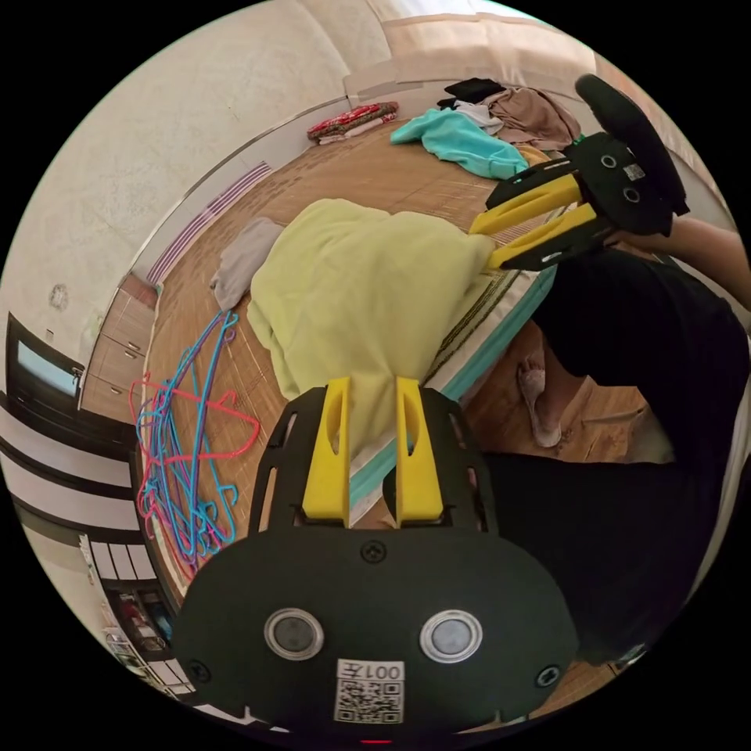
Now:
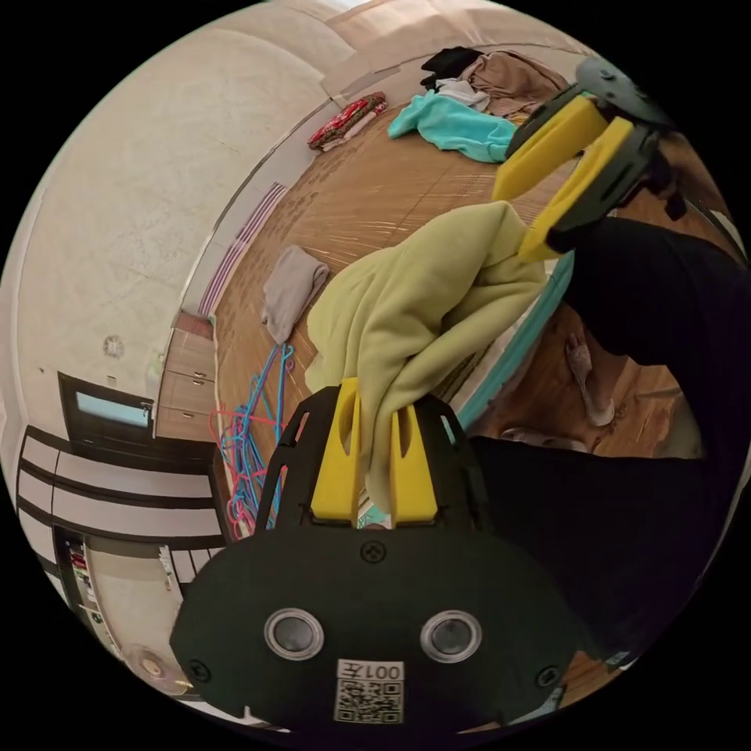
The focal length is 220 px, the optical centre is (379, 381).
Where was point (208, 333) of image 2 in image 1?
[151, 302]
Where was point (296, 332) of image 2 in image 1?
[245, 300]
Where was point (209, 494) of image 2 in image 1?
[128, 484]
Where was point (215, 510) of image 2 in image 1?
[133, 502]
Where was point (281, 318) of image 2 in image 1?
[232, 283]
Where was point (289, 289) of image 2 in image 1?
[249, 255]
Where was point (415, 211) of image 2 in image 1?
[402, 202]
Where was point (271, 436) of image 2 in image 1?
[193, 416]
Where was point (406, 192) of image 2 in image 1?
[396, 186]
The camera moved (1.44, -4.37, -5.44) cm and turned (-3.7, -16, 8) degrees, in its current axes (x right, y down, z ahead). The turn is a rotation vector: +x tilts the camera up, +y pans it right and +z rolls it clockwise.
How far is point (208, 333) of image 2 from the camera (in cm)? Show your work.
Same point in image 1: (151, 302)
Lens distortion: too large to triangulate
Depth ≈ 141.0 cm
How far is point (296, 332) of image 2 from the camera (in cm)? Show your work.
Same point in image 1: (245, 300)
Lens distortion: too large to triangulate
Depth ≈ 50.7 cm
